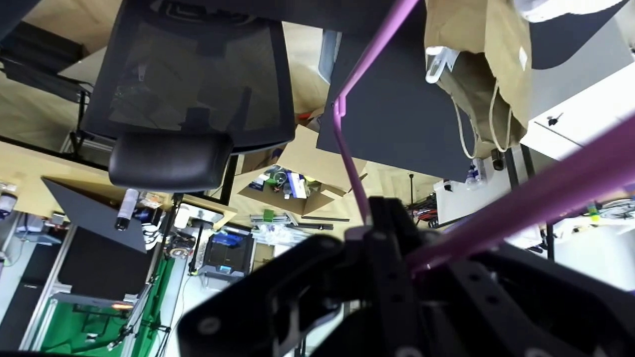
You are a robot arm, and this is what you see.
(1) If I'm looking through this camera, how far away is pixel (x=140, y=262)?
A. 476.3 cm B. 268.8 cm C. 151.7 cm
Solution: B
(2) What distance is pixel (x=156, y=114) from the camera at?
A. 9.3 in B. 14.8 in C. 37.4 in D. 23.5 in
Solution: C
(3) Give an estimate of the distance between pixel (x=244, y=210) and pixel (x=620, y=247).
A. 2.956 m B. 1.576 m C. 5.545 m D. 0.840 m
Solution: A
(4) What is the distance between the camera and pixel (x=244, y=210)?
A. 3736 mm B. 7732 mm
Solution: A
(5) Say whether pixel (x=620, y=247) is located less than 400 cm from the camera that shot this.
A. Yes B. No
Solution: A
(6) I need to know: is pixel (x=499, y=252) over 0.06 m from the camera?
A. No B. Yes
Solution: B
